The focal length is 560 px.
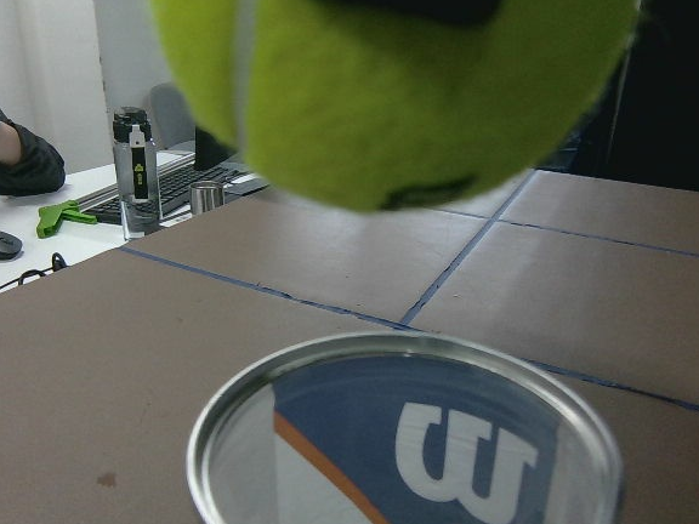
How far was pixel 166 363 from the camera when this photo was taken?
49.5 cm

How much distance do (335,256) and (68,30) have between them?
1947 millimetres

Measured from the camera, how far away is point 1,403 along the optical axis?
43.5 cm

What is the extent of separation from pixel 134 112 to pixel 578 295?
0.747 metres

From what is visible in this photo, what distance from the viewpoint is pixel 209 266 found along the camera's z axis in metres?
0.693

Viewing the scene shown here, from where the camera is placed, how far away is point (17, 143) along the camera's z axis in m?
1.174

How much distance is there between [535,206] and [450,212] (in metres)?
0.169

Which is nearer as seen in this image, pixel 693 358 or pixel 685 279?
pixel 693 358

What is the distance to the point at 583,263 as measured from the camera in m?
0.748

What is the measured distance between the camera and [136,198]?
0.966m

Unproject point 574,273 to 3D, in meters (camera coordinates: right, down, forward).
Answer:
(0.285, 0.015, 0.717)

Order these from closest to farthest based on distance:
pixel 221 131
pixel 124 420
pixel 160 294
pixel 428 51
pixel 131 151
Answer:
1. pixel 428 51
2. pixel 221 131
3. pixel 124 420
4. pixel 160 294
5. pixel 131 151

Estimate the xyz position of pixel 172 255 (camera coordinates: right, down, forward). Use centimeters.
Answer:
(-22.5, -0.8, 72.0)

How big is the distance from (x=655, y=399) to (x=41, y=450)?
1.572ft

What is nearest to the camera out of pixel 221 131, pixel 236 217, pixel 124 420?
pixel 221 131

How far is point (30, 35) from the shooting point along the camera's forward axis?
2.205m

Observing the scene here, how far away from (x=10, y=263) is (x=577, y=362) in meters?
0.867

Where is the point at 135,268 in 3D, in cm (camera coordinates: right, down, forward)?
(-25.7, 0.8, 67.6)

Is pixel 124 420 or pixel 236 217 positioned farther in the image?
pixel 236 217

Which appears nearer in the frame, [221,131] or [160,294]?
[221,131]

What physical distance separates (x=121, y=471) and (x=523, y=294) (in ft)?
1.515

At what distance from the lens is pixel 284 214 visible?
0.888 meters

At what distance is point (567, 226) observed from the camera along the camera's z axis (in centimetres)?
89.2
